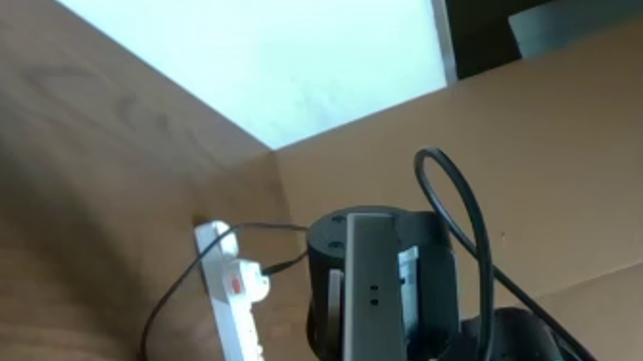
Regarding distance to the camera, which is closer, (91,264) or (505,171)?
(91,264)

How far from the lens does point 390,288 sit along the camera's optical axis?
99 mm

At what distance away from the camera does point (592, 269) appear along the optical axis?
970mm

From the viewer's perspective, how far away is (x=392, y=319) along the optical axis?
92 millimetres

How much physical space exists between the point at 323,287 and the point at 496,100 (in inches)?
33.95

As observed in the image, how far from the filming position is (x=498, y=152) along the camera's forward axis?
106.1 centimetres

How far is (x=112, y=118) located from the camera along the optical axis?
0.662 meters

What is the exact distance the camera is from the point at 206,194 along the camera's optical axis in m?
0.839

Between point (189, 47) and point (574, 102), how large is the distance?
0.646 m

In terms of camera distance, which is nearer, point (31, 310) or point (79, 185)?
point (31, 310)

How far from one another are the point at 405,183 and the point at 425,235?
81.1 cm

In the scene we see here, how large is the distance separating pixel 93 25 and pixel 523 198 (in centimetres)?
70.2

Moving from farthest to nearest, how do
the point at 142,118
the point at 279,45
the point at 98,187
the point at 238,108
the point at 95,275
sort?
the point at 238,108
the point at 279,45
the point at 142,118
the point at 98,187
the point at 95,275

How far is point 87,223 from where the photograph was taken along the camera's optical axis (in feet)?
1.840

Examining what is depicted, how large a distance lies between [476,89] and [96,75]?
67.2 centimetres

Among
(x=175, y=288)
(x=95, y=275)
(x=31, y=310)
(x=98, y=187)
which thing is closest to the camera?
(x=31, y=310)

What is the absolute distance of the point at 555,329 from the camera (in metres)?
0.390

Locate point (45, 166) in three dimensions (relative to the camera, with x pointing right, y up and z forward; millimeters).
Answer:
(-222, 12, 532)

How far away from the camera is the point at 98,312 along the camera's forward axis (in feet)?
1.752

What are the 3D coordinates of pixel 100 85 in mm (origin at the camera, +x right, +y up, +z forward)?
(-223, 97, 663)

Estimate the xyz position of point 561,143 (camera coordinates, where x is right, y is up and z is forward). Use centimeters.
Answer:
(41.0, 6.4, 102.6)

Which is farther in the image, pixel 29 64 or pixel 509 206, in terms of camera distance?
pixel 509 206

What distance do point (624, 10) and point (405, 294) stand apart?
3.169 feet
